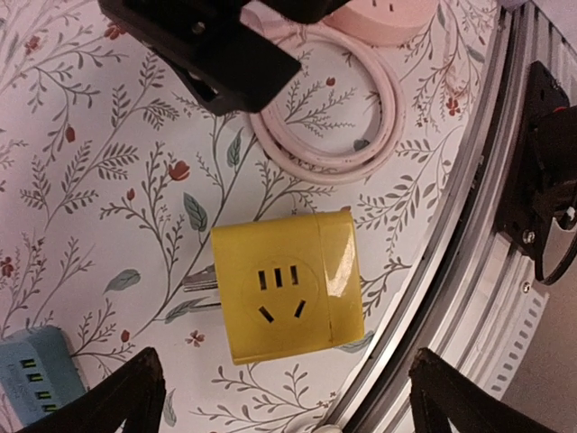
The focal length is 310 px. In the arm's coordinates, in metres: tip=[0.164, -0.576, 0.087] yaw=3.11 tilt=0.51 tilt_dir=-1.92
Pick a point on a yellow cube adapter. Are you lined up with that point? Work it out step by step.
Yellow cube adapter: pixel (289, 279)
Spot straight below the gripper: (276, 344)
Gap right in the image ≈ 0.005 m
Gap up in the image ≈ 0.027 m
Image right, in the arm's axes = (cos(yaw), sin(yaw)) = (cos(3.11), sin(3.11)) = (-1.000, 0.032)
Image up, in the arm's axes = (-sin(yaw), cos(yaw)) = (-0.032, -1.000)
Move = gap right · image right + gap up · image up = 0.005 · (-1.000, 0.032) + 0.027 · (-0.032, -1.000) = (-0.006, -0.027) m
Goal = tip + move = (0.164, -0.576) + (-0.006, -0.027) = (0.158, -0.603) m
Distance to move = √((-0.006)² + (-0.027)²) = 0.028 m
Lined up (within 0.02 m)? 0.028 ≥ 0.02, so no
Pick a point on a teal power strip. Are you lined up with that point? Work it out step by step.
Teal power strip: pixel (41, 381)
Spot straight below the gripper: (276, 344)
Gap right in the image ≈ -0.137 m
Gap up in the image ≈ -0.046 m
Image right, in the arm's axes = (cos(yaw), sin(yaw)) = (cos(3.11), sin(3.11)) = (-1.000, 0.032)
Image up, in the arm's axes = (-sin(yaw), cos(yaw)) = (-0.032, -1.000)
Move = gap right · image right + gap up · image up = -0.137 · (-1.000, 0.032) + (-0.046) · (-0.032, -1.000) = (0.138, 0.042) m
Goal = tip + move = (0.164, -0.576) + (0.138, 0.042) = (0.302, -0.534) m
Distance to move = √(0.138² + 0.042²) = 0.144 m
Lined up (within 0.02 m)? 0.144 ≥ 0.02, so no
